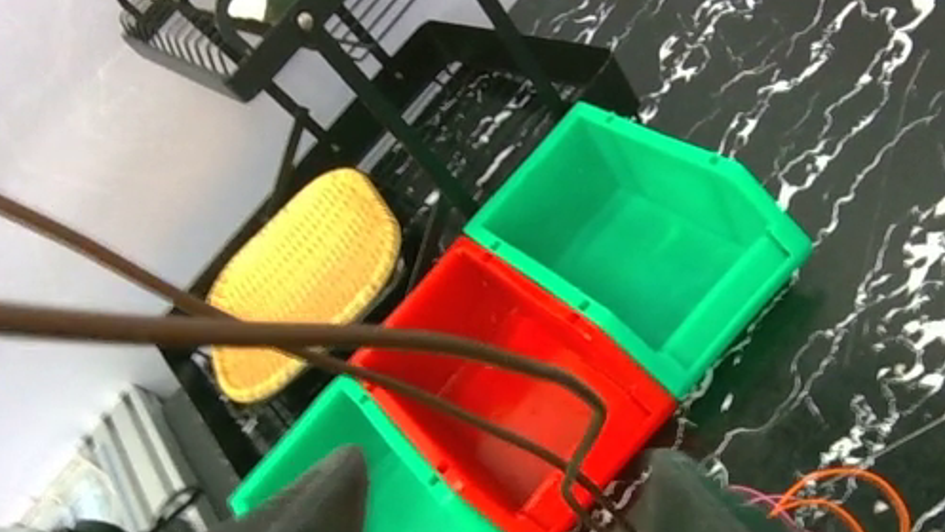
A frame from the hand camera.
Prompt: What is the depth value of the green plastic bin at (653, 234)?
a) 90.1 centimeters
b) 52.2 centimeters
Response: b

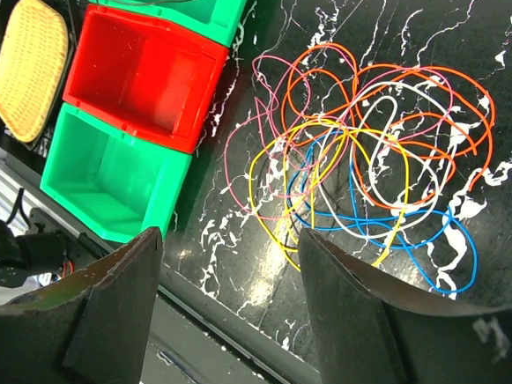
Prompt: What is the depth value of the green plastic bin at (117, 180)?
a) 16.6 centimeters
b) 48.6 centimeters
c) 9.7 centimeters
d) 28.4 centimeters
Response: b

